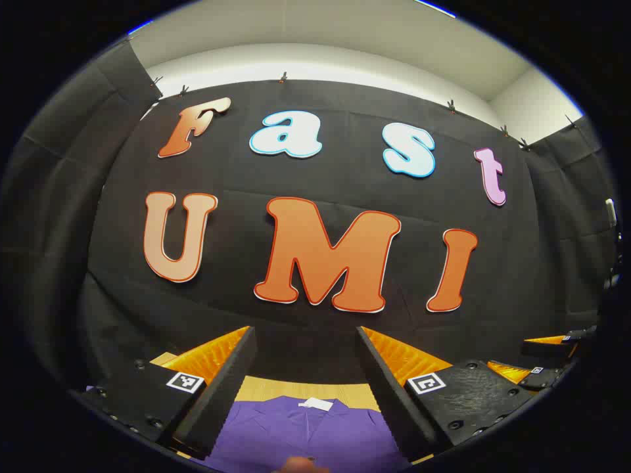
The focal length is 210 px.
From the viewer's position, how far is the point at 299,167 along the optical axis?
0.634 metres

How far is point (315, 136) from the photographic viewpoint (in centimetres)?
65.7

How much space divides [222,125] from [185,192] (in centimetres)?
34.8

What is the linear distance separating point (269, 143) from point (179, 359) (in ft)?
2.395

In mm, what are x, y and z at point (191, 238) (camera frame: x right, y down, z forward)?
(-402, 4, 601)

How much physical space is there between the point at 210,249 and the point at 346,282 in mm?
429

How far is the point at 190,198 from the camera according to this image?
0.615m

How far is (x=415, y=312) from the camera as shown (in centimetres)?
58.5

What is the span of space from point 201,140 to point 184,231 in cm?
41.4

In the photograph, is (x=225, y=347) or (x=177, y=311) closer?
(x=225, y=347)

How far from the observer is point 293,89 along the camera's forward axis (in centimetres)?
71.4

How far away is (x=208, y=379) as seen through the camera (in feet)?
0.231

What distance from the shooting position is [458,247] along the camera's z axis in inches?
23.55

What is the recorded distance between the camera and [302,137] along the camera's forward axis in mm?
657

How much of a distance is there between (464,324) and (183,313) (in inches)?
40.80

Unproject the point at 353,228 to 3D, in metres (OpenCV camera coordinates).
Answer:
(0.108, -0.025, 0.596)

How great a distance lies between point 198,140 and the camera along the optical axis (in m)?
0.663

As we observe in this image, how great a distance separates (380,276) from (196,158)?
31.11 inches

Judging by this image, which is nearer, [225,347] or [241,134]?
[225,347]

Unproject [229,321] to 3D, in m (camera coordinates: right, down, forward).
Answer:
(-0.276, 0.310, 0.584)

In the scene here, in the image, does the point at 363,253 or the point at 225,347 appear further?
the point at 363,253
